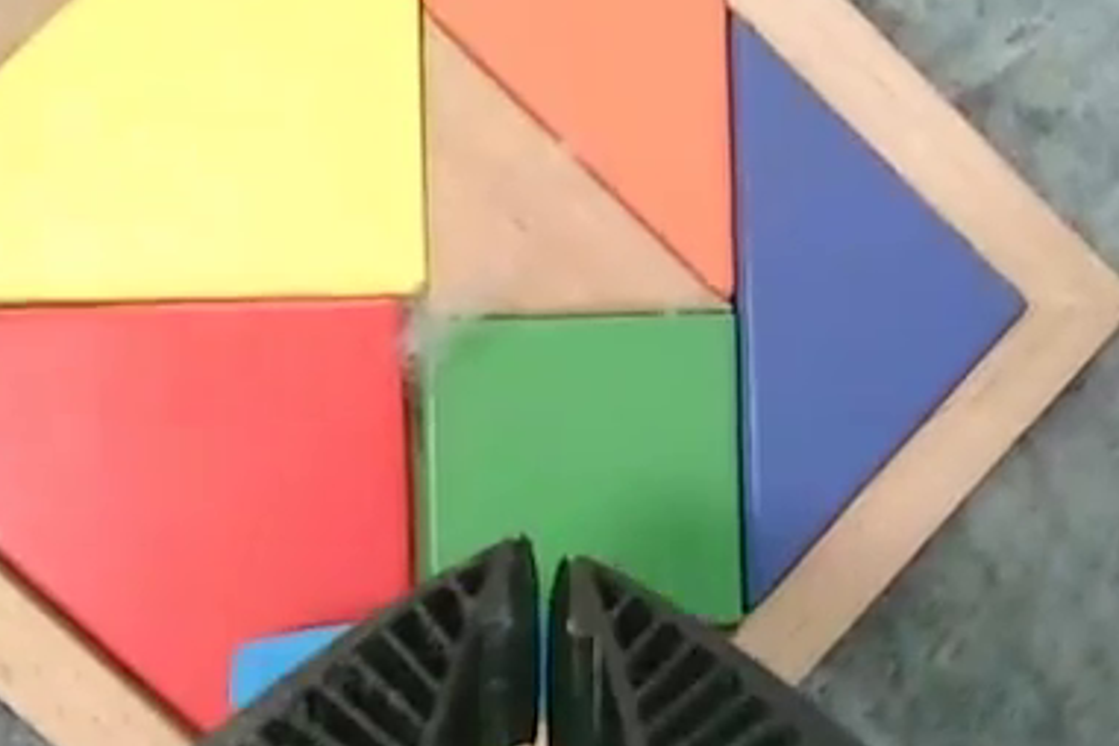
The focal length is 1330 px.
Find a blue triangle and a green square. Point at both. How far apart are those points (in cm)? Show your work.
Blue triangle: pixel (850, 306), depth ≈ 16.5 cm
Green square: pixel (580, 444), depth ≈ 15.9 cm
Difference in the image plane ≈ 3.7 cm
Depth difference = 16.5 - 15.9 = 0.6 cm
Straight-line distance = sqrt(difference in the image plane^2 + depth difference^2) = sqrt(3.7^2 + 0.6^2) = 3.7 cm
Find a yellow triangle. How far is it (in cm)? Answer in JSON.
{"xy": [189, 86], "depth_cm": 15.9}
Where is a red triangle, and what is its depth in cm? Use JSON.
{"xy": [116, 471], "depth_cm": 15.6}
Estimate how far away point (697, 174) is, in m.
0.164
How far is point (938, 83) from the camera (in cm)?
17.1
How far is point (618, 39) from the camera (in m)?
0.164
